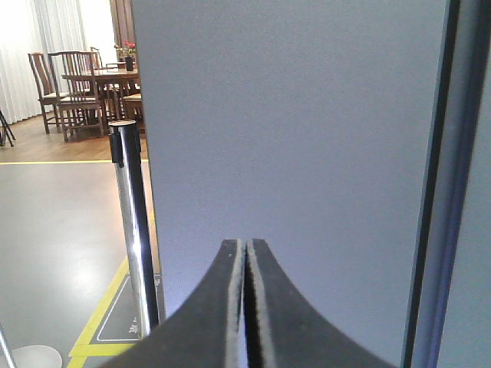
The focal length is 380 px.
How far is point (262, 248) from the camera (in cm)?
10.9
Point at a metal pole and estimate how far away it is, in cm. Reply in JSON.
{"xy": [125, 137], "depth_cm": 89.3}
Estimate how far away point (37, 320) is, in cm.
162.4
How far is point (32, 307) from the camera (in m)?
1.736
